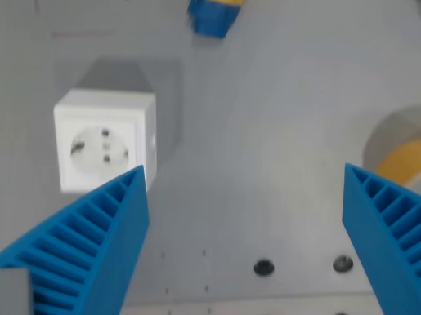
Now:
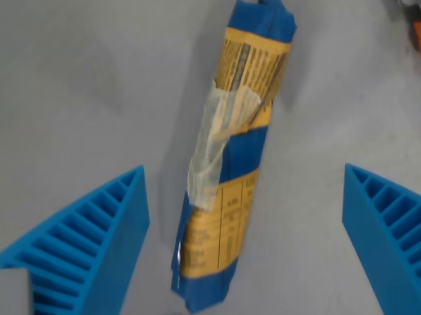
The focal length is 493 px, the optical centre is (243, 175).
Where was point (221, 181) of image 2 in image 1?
out of view
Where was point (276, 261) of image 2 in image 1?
[264, 34]
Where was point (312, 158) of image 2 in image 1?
out of view
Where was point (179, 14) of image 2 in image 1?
out of view
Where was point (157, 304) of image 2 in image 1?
[164, 50]
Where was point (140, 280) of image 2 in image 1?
[156, 24]
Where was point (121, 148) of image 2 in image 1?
out of view
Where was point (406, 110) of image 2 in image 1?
out of view
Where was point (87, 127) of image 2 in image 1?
out of view
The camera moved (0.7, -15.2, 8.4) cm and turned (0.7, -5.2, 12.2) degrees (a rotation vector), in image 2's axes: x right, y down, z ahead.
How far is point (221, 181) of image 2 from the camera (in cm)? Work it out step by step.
Match in image 1: out of view, so can't triangulate
Estimated depth ~ 22.6 cm
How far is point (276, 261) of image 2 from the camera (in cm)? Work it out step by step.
Match in image 1: (264, 34)
Lens distortion: small
Corrected for the turn = (264, 34) rotated by (-0.7, 5.2, -12.2) degrees = (279, 34)
Shift in y = 34 - 261 = -227 px
Pixels from centre = 34 - 175 = -141 px
Depth = (focal length * move down - pixels from centre * move ahead) / shift = (493 * (-15.2) - (-141) * 8.4) / (-227) = (-7493.6 - (-1184.4)) / (-227) = -6309.2 / (-227) = 27.8 cm
